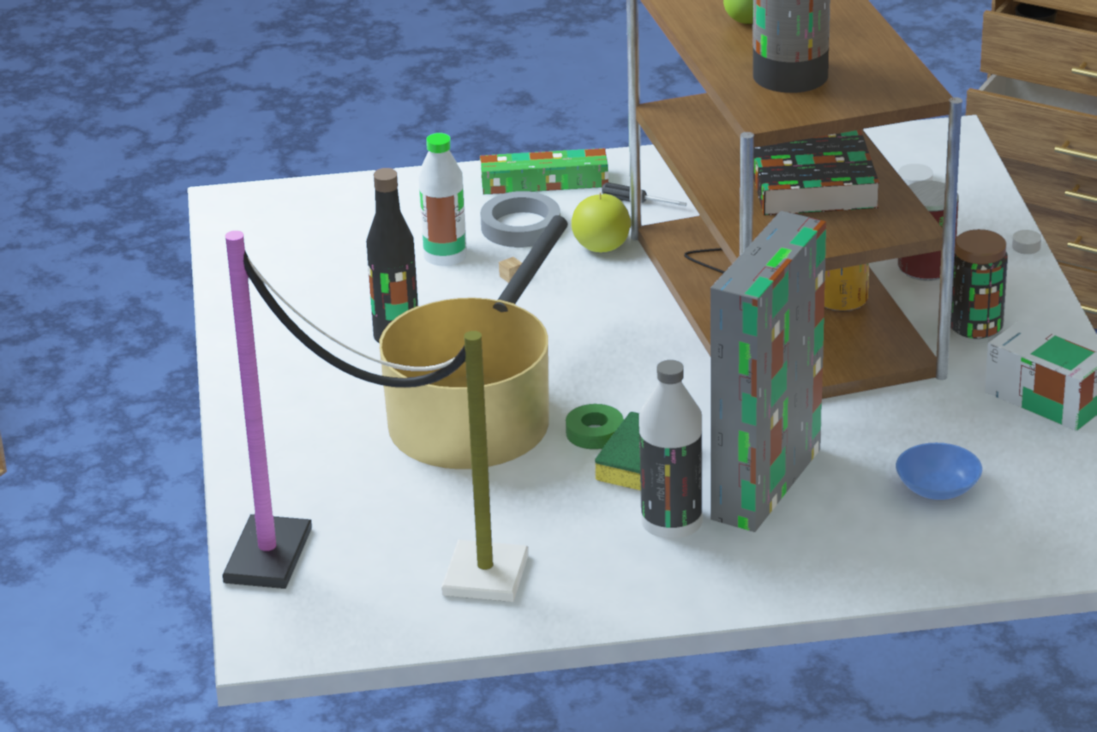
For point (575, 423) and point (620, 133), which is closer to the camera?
point (575, 423)

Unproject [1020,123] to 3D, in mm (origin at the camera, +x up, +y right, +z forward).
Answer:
(414, 807, 4913)

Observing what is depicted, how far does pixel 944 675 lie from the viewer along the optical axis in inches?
172.77

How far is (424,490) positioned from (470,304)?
0.860 ft

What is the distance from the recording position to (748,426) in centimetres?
316.5

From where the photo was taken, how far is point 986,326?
139.56 inches

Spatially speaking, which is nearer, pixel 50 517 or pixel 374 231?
pixel 374 231

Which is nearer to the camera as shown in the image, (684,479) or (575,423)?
(684,479)

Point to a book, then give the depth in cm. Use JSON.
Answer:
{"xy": [816, 175], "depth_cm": 344.5}

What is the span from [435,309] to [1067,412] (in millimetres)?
761

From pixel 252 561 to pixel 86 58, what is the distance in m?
3.215

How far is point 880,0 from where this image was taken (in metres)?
6.333

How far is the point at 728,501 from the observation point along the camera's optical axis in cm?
323.5

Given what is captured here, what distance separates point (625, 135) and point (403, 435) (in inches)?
100.69

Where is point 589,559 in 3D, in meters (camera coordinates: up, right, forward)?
(-0.216, 0.045, 3.208)

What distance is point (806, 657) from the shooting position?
443.3 cm

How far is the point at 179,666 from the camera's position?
4464 millimetres

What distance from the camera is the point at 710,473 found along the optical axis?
3.226 m
